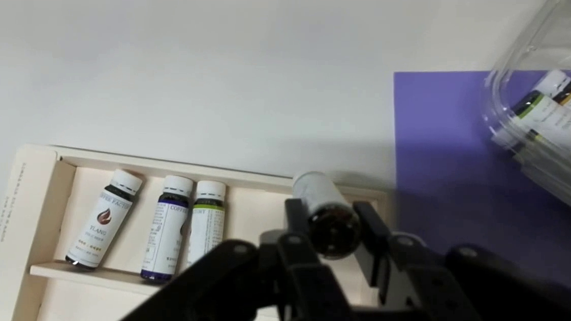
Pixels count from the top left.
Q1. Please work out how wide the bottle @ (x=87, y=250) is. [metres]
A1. 0.022 metres.

